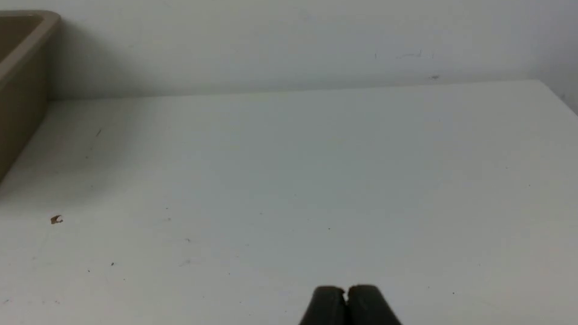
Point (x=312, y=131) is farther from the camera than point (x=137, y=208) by four inches.
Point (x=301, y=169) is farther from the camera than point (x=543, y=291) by five inches.
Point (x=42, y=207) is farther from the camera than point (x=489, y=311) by four inches.
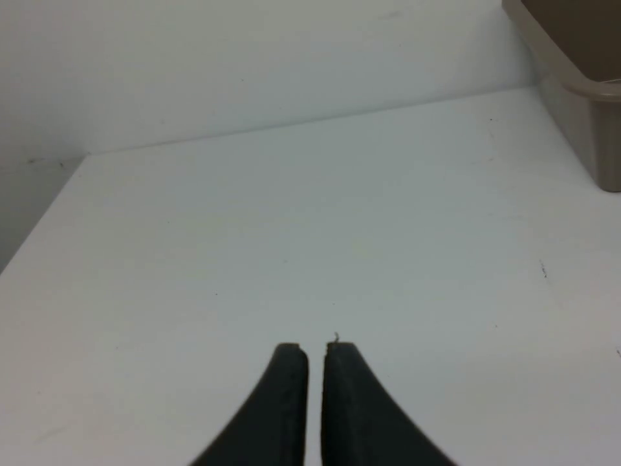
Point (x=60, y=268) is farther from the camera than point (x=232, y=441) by fourteen inches.
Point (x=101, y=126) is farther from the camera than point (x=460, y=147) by four inches.
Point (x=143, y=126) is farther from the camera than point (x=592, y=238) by eight inches.
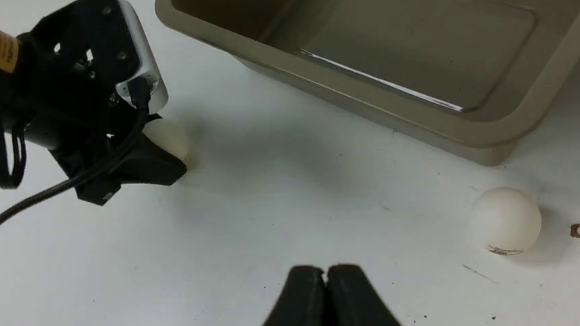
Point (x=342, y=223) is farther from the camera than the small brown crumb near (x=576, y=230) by two inches.
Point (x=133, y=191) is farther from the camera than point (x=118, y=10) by five inches.
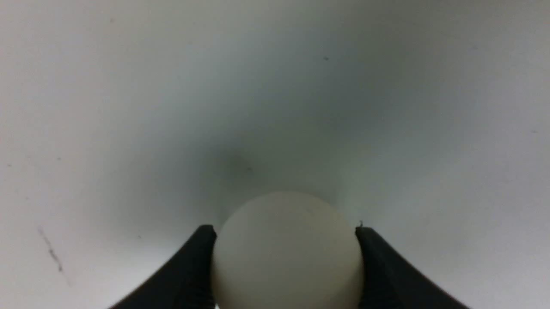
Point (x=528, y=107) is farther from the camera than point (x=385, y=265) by two inches.
